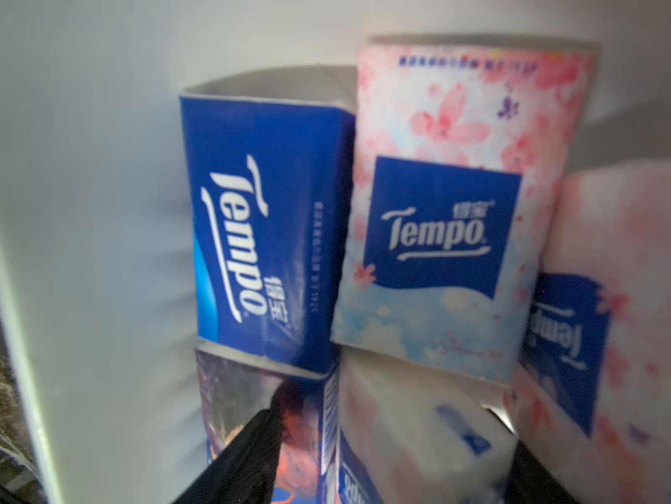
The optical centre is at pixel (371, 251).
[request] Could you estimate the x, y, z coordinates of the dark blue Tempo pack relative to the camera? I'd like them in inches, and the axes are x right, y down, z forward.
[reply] (-1.1, -0.2, 2.9)
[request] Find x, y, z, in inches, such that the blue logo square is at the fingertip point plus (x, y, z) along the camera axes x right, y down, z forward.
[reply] (0.6, -2.4, -1.2)
